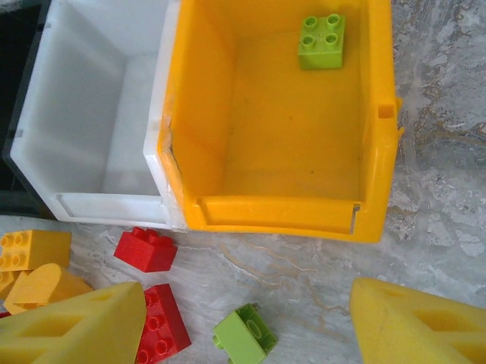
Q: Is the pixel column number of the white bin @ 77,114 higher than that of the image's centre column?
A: no
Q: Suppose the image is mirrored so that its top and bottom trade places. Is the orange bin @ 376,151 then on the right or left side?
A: right
